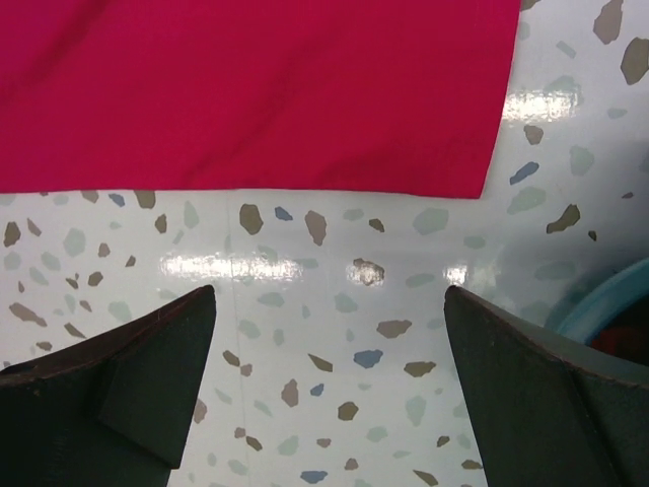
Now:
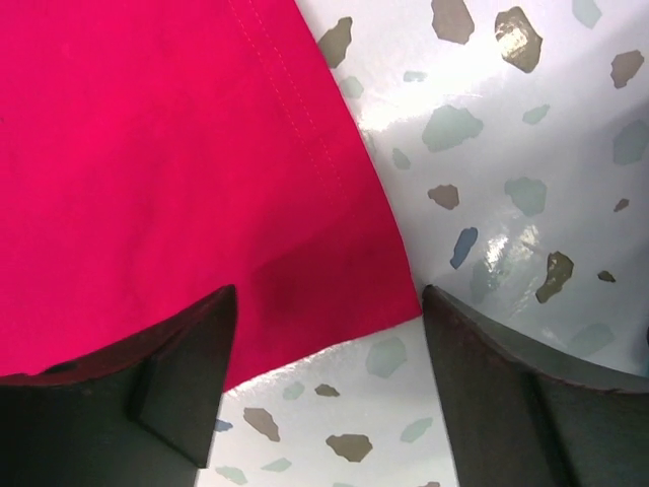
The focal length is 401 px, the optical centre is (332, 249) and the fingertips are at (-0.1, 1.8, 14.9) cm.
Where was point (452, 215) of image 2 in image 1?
[530, 149]
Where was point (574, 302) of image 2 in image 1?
[563, 242]
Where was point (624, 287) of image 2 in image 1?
[595, 245]
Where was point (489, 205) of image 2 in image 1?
[555, 154]
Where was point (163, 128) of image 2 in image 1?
out of view
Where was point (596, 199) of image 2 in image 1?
[616, 184]
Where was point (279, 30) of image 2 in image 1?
out of view
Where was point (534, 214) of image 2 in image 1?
[577, 175]
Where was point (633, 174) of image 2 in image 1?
[645, 180]
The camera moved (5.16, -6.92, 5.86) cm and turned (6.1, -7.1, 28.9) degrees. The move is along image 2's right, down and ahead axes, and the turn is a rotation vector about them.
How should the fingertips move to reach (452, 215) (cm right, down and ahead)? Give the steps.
Same point in image 1: (530, 149)
Lens distortion: small
With the camera's turn undone = (530, 149) rotated by (-6.1, 7.1, -28.9) degrees = (519, 90)
Disparity in y = 90 − 215 = -125 px
Pixels from centre = 90 − 249 = -159 px
Depth = (focal length × move down − pixels from centre × move ahead) ÷ disparity = (401 × (-6.92) − (-159) × 5.86) ÷ (-125) = (-2774.92 − (-931.74)) ÷ (-125) = -1843.18 ÷ (-125) = 14.7 cm
Right of the camera = (x − centre x) × depth ÷ focal length = (452 − 332) × 14.7 ÷ 401 = 4.4 cm
Down from the camera = (y − centre y) × depth ÷ focal length = (215 − 249) × 14.7 ÷ 401 = -1.2 cm
Offset = (right, down, depth) − fingertips = (4.4, -1.2, 14.7) − (-0.1, 1.8, 14.9) = (4.5, -3.0, -0.2) cm
If I closed now, would that point be between the fingertips? no
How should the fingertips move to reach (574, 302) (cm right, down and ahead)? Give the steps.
Same point in image 1: (563, 242)
Lens distortion: small
With the camera's turn undone = (563, 242) rotated by (-6.1, 7.1, -28.9) degrees = (605, 153)
Disparity in y = 153 − 302 = -149 px
Pixels from centre = 153 − 249 = -96 px
Depth = (focal length × move down − pixels from centre × move ahead) ÷ disparity = (401 × (-6.92) − (-96) × 5.86) ÷ (-149) = (-2774.92 − (-562.56)) ÷ (-149) = -2212.36 ÷ (-149) = 14.8 cm
Right of the camera ≈ 9.1 cm
Down from the camera ≈ 2.0 cm
Offset = (right, down, depth) − fingertips = (9.1, 2.0, 14.8) − (-0.1, 1.8, 14.9) = (9.2, 0.2, -0.1) cm
If I closed now, would that point be between the fingertips? no
